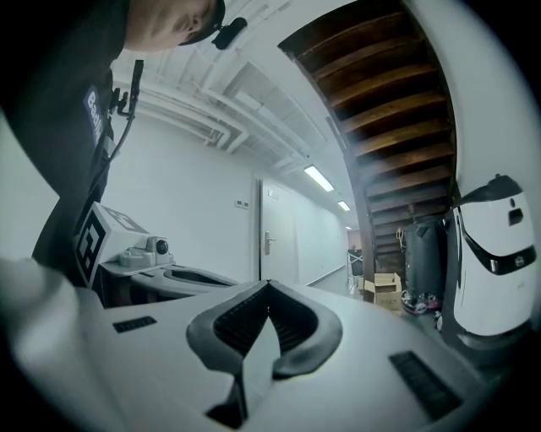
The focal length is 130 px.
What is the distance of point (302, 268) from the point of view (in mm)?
2400

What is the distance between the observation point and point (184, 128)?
46.35 inches

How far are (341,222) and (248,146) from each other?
4.55 m

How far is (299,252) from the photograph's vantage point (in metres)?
2.42

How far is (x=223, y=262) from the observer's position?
1.40m

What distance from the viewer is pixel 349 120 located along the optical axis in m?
0.99

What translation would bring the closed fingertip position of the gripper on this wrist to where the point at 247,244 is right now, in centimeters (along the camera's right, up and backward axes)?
(-30.2, -31.4, -156.0)

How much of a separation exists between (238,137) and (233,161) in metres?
0.39

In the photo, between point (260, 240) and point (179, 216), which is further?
point (260, 240)

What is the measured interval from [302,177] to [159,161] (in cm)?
281.1

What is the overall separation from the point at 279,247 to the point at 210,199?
1267 millimetres

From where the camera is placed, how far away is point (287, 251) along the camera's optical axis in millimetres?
2173

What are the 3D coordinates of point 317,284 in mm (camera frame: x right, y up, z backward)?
(1100, -1597, -2692)

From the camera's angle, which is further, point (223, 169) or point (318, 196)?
point (318, 196)

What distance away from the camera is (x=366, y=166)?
1236 mm

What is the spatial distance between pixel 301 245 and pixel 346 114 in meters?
2.24

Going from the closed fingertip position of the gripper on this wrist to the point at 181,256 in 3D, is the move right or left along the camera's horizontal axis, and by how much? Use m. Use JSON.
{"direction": "left", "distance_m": 0.882}

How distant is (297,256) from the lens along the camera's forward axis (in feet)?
7.67

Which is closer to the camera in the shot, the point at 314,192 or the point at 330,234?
the point at 314,192

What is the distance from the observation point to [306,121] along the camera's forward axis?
154.2 centimetres

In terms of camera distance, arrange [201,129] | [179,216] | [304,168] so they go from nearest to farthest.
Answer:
[179,216], [201,129], [304,168]

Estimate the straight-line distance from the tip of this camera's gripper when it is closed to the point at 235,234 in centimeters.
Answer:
153.6

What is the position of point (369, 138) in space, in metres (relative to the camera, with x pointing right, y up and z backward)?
(1.049, 0.826, -1.022)

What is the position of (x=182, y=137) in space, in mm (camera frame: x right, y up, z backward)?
(-1092, 990, -1244)

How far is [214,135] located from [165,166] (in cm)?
72.7

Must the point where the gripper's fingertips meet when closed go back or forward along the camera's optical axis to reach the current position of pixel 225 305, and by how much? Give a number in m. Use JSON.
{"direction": "back", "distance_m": 0.042}

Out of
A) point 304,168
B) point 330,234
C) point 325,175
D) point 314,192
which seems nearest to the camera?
point 304,168
